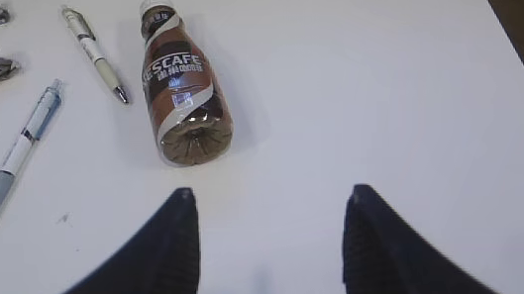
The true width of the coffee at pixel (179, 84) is 5.4 cm.
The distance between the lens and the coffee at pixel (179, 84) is 35.7 cm.
